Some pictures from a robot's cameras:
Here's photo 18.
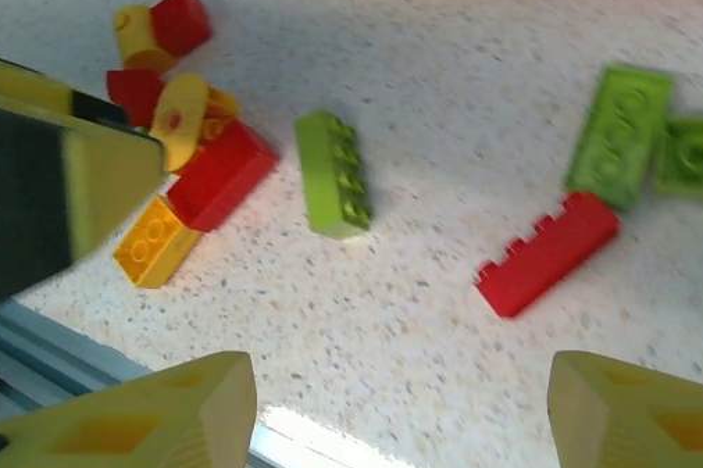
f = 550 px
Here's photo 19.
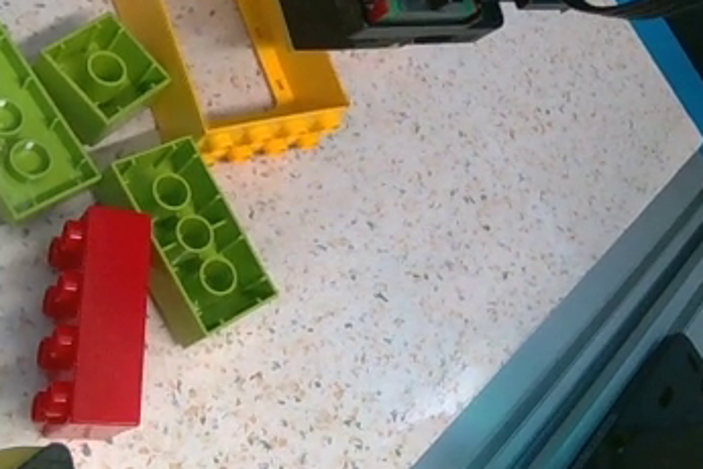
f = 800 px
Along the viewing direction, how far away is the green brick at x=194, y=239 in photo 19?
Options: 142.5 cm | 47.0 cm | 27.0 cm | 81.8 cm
27.0 cm
